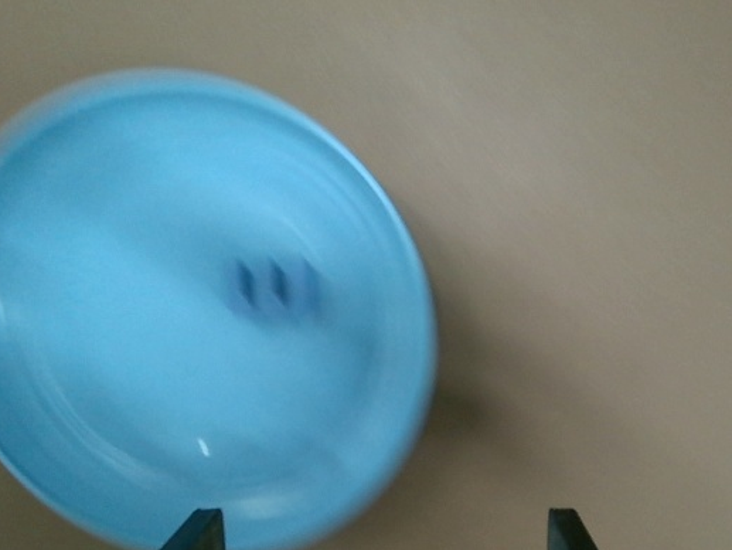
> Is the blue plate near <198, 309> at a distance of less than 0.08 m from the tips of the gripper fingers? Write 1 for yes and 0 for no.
0
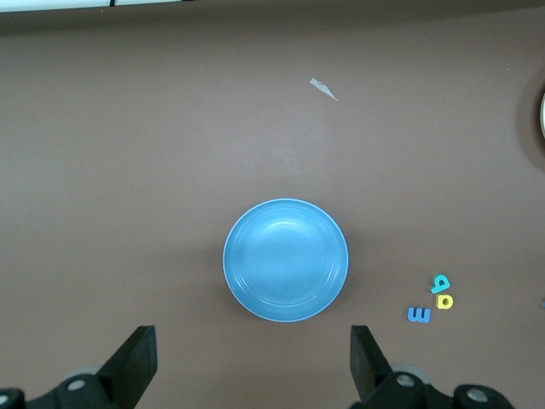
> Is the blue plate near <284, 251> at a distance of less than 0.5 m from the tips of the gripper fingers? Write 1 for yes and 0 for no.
1
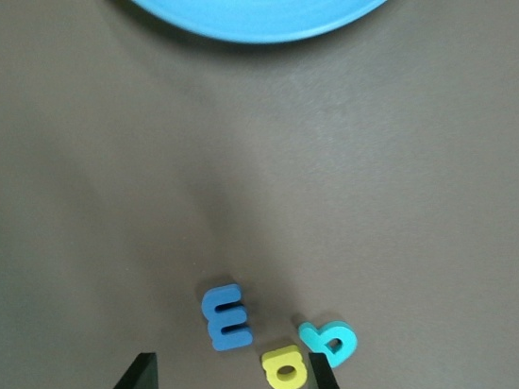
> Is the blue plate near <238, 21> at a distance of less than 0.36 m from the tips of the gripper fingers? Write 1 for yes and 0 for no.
1
